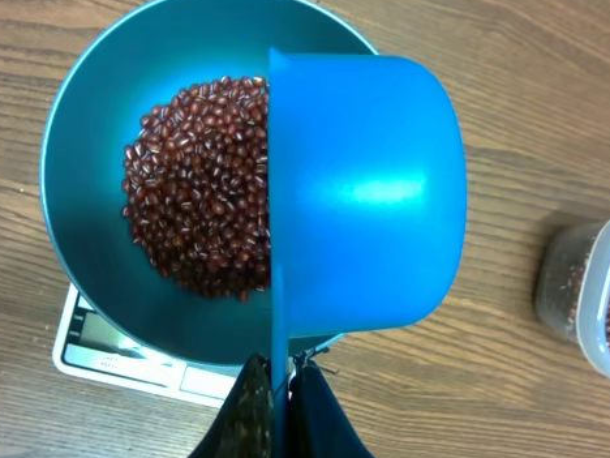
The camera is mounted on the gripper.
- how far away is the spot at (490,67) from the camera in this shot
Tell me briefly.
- The range from the camera to the spot at (490,67) is 0.317 meters.
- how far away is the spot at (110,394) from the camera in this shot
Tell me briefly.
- The range from the camera to the spot at (110,394) is 0.272 meters.
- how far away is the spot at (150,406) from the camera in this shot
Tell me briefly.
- The range from the camera to the spot at (150,406) is 0.278 meters.
